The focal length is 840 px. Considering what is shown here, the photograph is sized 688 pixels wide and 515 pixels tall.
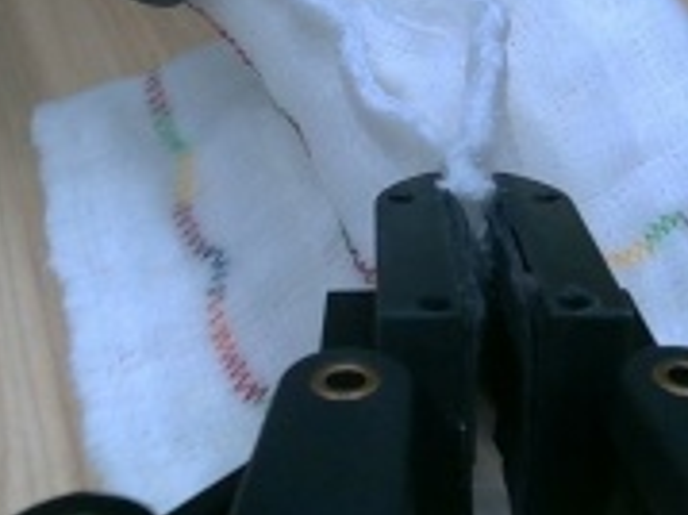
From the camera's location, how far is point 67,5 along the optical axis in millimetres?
226

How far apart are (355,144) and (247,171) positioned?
0.074 meters

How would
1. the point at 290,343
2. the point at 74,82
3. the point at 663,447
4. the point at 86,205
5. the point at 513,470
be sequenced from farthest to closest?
1. the point at 74,82
2. the point at 86,205
3. the point at 290,343
4. the point at 513,470
5. the point at 663,447

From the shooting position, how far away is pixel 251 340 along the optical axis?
0.166 metres

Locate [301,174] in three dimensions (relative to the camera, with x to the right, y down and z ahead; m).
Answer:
(-0.009, -0.018, 0.176)

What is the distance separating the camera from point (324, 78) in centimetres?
11.6

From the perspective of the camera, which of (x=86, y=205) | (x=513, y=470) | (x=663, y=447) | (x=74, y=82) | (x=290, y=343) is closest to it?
(x=663, y=447)

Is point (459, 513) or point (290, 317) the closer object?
point (459, 513)

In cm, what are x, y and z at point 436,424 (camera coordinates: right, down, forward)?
(0.8, 1.5, 7.7)

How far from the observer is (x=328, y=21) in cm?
11.3

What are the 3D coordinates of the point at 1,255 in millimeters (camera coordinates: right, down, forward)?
(-74, -1, 187)

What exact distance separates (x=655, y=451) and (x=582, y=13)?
0.114 metres

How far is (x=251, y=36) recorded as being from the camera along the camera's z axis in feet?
0.418

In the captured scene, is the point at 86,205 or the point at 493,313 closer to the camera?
the point at 493,313

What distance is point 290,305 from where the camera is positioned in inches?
6.49

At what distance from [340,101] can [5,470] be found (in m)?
0.100

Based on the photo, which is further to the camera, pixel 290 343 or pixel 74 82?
pixel 74 82

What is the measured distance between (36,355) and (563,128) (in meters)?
0.114

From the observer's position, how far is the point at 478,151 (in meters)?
0.099

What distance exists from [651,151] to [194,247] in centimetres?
9.5

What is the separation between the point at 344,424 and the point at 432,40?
6.6 cm

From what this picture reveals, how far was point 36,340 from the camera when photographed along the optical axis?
0.177 m

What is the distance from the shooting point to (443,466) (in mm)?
77
